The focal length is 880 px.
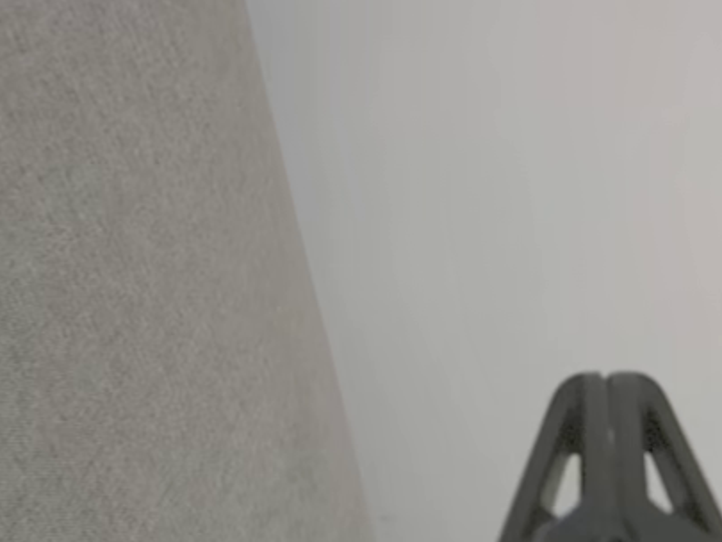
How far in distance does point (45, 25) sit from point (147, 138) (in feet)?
0.176

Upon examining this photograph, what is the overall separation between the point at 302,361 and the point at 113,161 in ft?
0.570

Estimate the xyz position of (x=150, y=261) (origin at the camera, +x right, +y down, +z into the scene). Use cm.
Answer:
(-6.3, -0.4, 29.9)

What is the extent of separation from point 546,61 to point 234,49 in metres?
0.241

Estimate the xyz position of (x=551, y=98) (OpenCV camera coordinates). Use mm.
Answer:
(123, -115, 567)

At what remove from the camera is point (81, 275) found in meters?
0.266

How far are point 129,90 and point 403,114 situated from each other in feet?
1.070

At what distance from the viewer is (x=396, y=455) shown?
2.562ft

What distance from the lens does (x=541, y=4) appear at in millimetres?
535

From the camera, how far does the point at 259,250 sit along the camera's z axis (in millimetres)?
389

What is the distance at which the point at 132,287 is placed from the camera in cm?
28.9

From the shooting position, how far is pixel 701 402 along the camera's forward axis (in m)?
0.675

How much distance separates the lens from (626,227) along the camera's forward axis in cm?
60.5

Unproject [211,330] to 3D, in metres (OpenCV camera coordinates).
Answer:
(-0.051, 0.021, 0.338)

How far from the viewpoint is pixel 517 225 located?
2.057 feet

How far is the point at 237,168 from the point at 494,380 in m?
0.395

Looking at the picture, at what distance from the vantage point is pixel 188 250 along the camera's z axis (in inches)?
12.70
